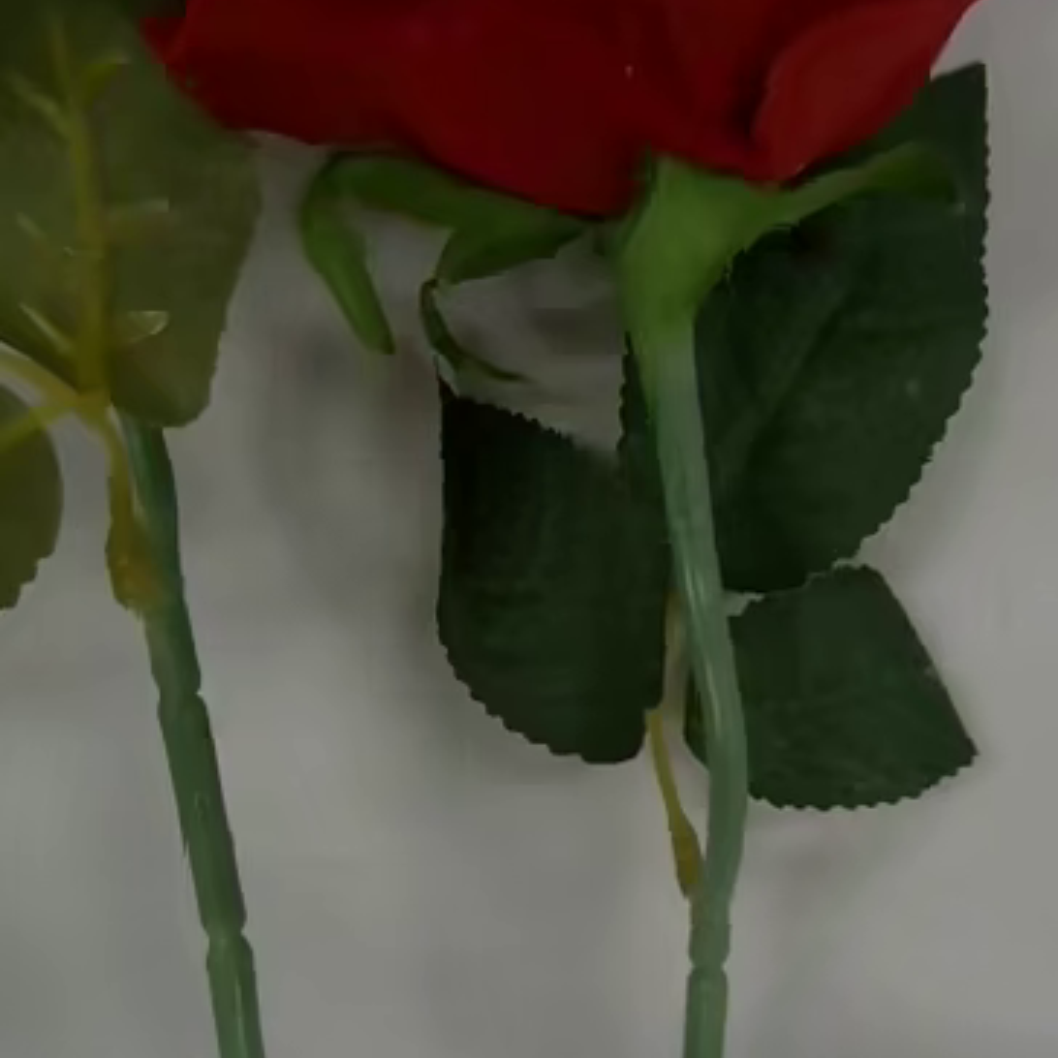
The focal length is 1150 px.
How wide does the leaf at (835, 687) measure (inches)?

Around 1.1 inches

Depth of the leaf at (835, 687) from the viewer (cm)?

Around 16.0 centimetres

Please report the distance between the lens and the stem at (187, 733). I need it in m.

Around 0.166 metres

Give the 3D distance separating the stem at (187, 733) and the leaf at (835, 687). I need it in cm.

Around 9.4 centimetres

